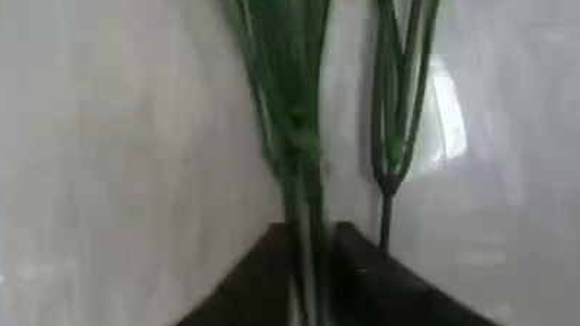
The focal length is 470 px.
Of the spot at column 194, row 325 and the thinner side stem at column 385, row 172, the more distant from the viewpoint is the thinner side stem at column 385, row 172.
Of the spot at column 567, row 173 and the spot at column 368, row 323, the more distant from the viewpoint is the spot at column 567, row 173.
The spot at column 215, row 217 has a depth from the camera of 3.7 inches.
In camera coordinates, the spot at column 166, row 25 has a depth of 3.6 inches.
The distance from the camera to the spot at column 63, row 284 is 3.8 inches.
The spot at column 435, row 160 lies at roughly 3.6 inches from the camera.
